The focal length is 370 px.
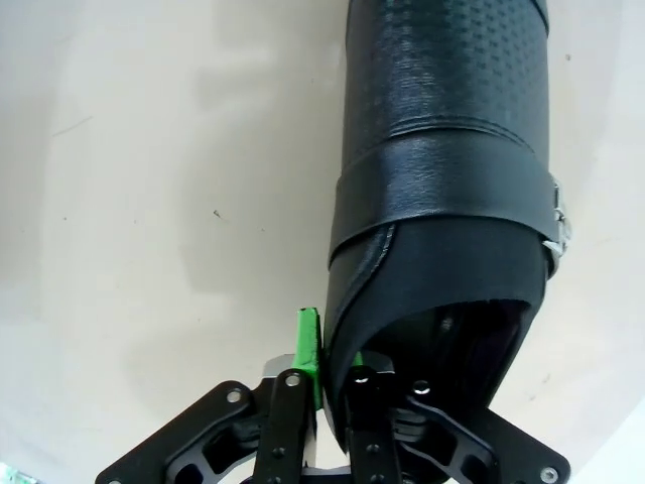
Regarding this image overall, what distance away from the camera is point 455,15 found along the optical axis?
0.085 m

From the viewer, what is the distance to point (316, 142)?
0.508 ft

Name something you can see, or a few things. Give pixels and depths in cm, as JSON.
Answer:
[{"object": "shoe", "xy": [443, 152], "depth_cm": 8.4}]

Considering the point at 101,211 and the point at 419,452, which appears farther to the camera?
the point at 101,211

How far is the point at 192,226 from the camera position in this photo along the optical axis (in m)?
0.168

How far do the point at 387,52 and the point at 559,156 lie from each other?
5.05 inches

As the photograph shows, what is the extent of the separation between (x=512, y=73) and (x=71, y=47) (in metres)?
0.184

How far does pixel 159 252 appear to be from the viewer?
17.4 centimetres

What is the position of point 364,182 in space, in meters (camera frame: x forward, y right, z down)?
(0.094, 0.011, -0.018)

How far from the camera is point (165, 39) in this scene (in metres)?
0.129

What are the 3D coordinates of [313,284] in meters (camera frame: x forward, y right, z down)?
(0.186, -0.004, 0.017)

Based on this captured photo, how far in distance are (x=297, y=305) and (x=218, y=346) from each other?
0.055 meters

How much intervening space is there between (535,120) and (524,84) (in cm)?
1.2

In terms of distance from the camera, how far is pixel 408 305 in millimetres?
82

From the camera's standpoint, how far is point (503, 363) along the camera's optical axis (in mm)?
106

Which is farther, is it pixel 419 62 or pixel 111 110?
pixel 111 110

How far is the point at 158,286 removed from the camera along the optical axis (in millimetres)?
182

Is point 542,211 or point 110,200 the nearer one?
point 542,211
